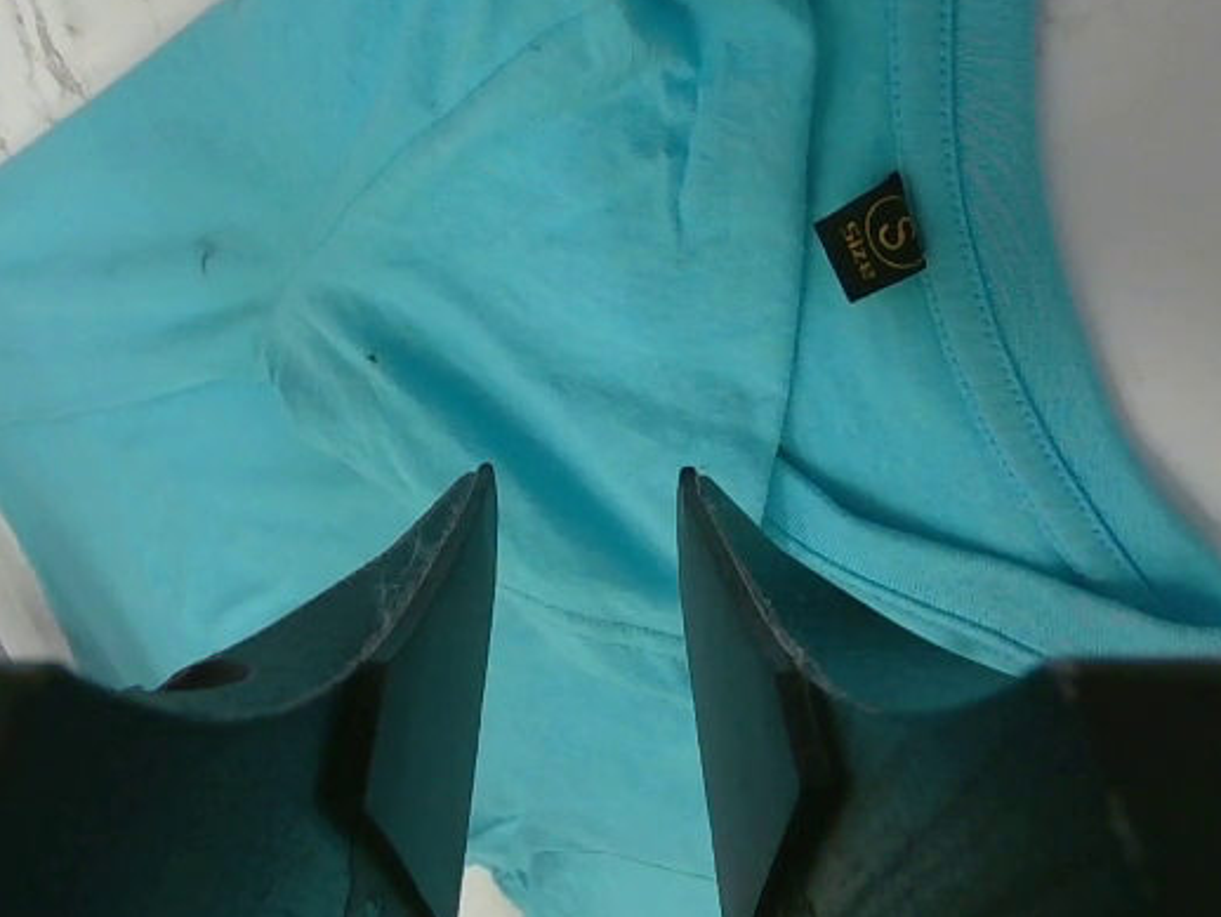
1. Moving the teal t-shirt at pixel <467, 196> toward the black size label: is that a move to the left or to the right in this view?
right
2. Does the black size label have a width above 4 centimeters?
nope
